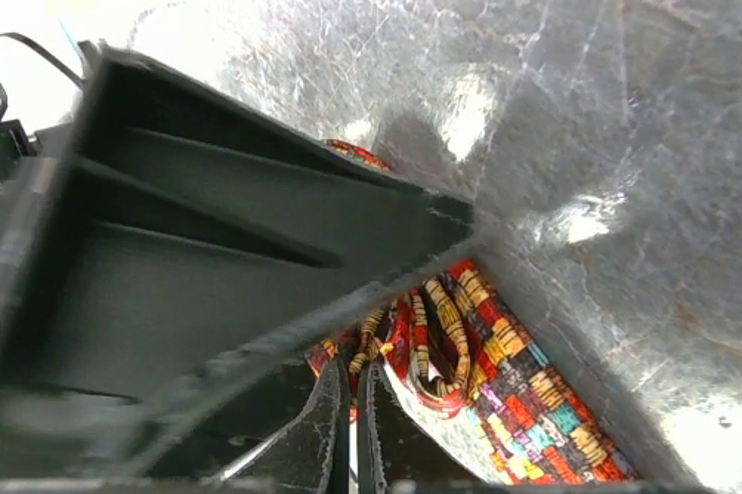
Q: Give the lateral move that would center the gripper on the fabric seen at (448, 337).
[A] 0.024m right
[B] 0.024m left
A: [A]
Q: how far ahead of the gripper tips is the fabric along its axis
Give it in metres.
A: 0.010m
